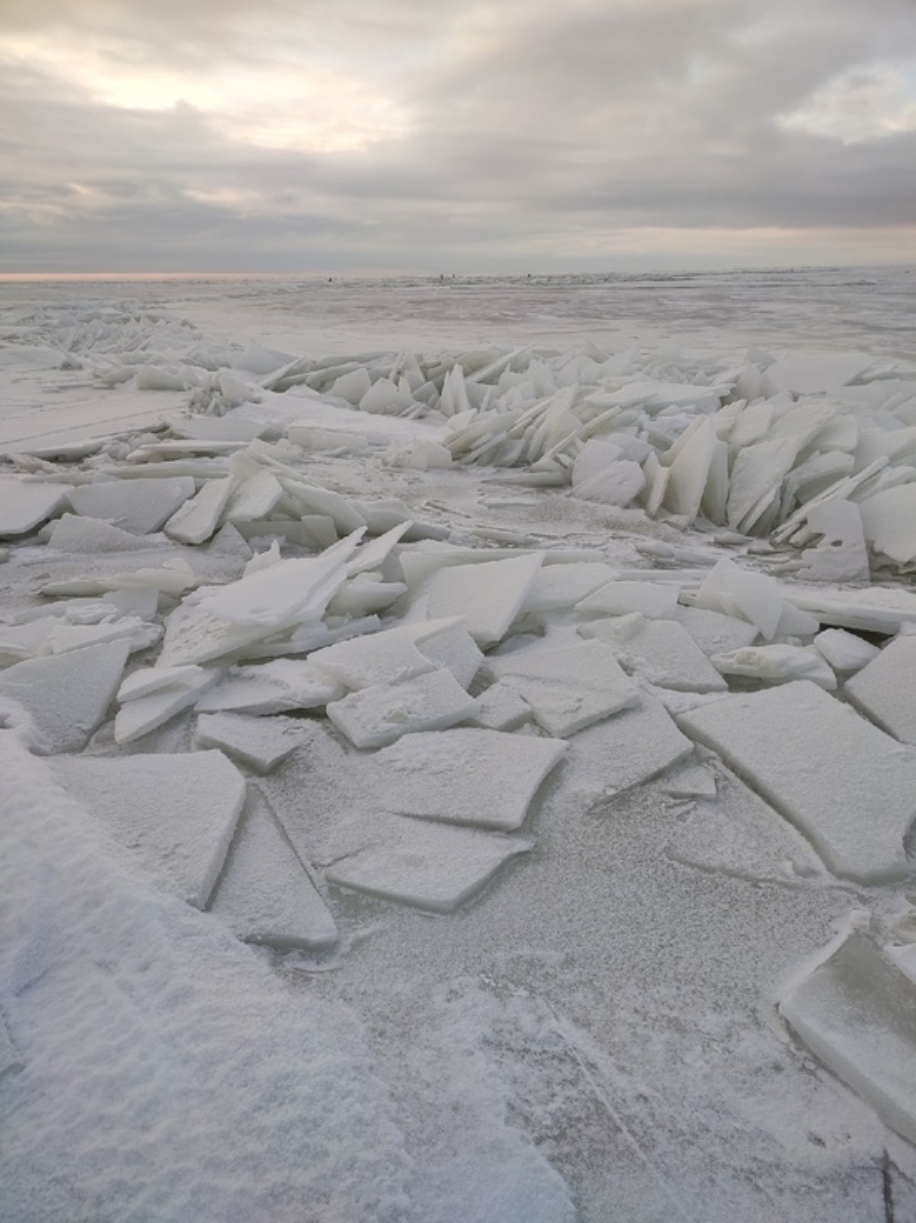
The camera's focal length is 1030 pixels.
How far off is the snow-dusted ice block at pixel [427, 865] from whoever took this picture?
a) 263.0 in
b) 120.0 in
b
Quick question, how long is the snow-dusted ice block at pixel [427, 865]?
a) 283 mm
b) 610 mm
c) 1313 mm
b
